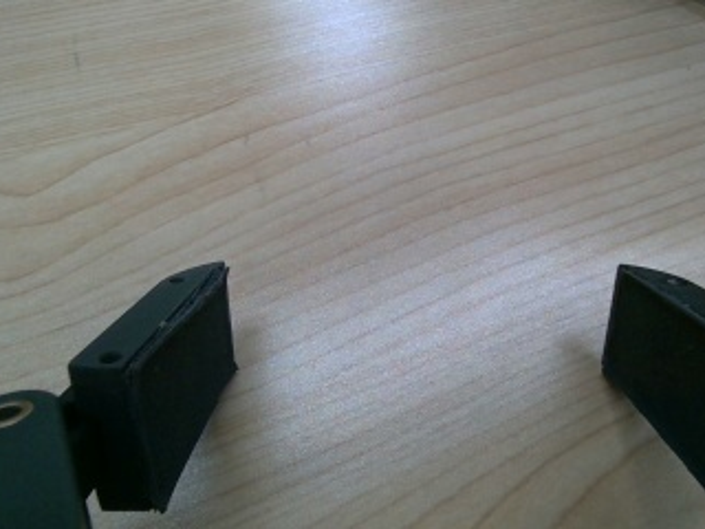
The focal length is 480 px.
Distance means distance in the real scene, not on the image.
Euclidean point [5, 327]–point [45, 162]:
4.8 centimeters
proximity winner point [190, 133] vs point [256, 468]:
Point [256, 468]
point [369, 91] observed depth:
14.0 centimeters
